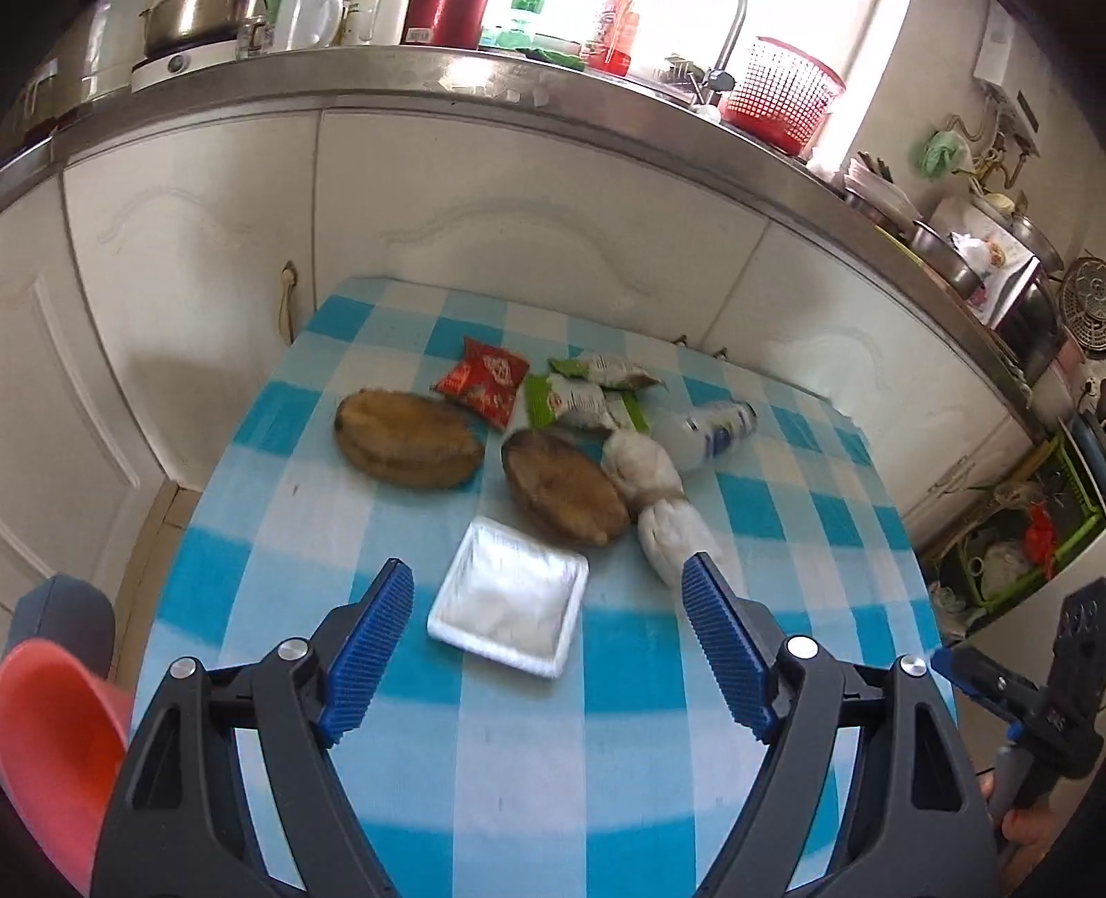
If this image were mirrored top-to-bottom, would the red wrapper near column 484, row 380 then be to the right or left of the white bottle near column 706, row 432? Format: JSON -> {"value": "left"}
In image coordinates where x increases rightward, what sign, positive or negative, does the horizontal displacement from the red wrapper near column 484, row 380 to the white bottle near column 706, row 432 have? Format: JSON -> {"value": "positive"}
